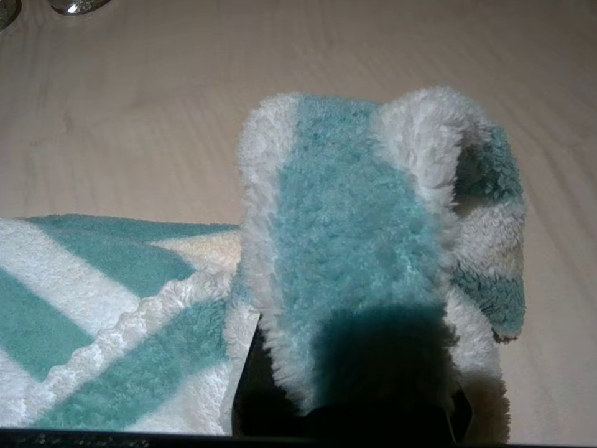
> Which would the camera see as farther away: the surface at 178,145 or the surface at 147,228?
The surface at 178,145
> I want to know how far the surface at 26,254 is from the camera. Report lengths in inches. Round it.
8 inches
> Please tell me the depth of the surface at 416,33 as seen from the camera. Report lengths in inches. Round it.
11 inches
